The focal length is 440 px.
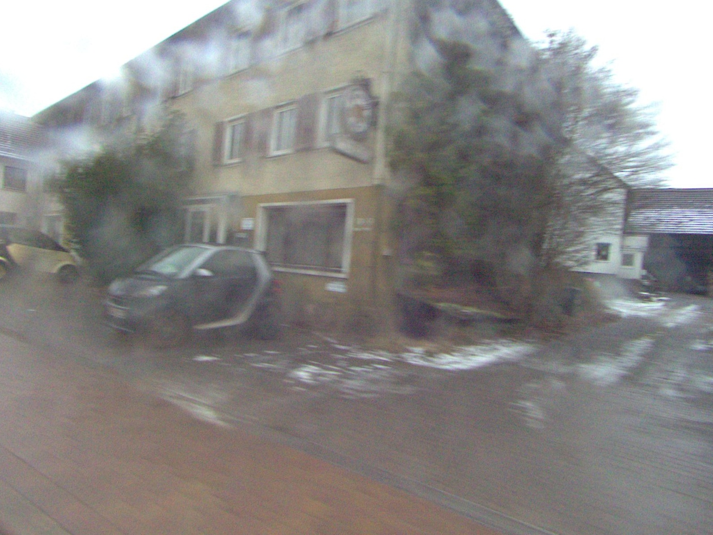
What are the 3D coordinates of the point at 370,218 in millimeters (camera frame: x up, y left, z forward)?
(951, -272, 8900)

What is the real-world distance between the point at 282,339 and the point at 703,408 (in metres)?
6.31

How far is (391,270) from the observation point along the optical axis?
9.00 meters

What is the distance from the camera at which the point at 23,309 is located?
8.28 m

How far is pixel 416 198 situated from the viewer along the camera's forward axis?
29.8ft

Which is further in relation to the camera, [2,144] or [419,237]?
[2,144]

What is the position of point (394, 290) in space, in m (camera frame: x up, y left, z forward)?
(-0.45, -0.79, 9.16)

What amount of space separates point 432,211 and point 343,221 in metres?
1.97

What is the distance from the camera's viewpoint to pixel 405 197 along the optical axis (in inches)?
360

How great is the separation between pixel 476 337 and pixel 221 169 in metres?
8.47

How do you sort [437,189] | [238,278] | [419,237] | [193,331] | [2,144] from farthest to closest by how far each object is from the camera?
1. [2,144]
2. [419,237]
3. [437,189]
4. [238,278]
5. [193,331]

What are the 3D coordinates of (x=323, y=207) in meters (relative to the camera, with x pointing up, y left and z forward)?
(1.29, 0.74, 9.95)

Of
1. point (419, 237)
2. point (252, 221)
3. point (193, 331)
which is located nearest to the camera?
point (193, 331)

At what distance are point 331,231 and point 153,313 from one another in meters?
4.70

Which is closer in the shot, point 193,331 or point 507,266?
point 193,331

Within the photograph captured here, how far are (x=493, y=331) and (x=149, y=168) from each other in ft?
32.4

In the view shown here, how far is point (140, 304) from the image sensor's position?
6097 millimetres

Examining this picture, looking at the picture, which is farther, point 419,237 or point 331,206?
point 419,237

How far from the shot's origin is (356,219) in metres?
9.14

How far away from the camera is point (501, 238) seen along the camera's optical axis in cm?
1106

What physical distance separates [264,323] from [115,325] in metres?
2.31

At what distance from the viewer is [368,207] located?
352 inches

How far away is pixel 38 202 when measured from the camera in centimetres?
2455
